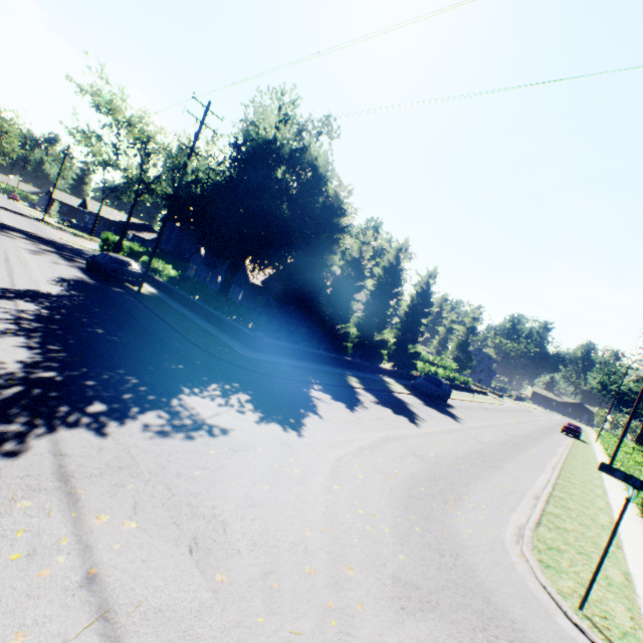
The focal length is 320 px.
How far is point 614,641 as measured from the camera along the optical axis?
5.06m

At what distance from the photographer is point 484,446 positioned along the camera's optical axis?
51.3 feet

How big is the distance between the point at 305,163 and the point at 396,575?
2188 cm

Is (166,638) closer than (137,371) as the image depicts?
Yes

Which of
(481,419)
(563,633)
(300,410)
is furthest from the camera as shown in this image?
(481,419)

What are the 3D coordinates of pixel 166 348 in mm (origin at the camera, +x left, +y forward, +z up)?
(5379, 11141, -923)

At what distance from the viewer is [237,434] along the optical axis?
7074 millimetres

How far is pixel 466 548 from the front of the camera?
20.3 ft

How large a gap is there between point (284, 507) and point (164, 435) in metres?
2.59

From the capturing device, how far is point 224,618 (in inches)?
127

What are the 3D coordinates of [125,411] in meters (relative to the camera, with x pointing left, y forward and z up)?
(3.80, 6.23, -1.74)

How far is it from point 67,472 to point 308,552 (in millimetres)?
3422

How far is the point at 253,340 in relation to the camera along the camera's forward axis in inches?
634

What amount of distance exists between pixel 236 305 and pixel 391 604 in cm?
1622

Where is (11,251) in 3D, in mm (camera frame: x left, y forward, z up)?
(16495, 17109, 3716)

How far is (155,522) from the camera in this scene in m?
4.01

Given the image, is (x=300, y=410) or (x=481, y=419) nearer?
(x=300, y=410)

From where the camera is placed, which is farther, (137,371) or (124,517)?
(137,371)

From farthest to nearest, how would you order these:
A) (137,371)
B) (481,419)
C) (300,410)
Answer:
(481,419) > (300,410) > (137,371)

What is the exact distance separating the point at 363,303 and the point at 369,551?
21.0m

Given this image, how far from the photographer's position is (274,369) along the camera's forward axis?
45.7ft

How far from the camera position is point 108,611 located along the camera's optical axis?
2889 mm

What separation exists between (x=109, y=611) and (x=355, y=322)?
23113 mm
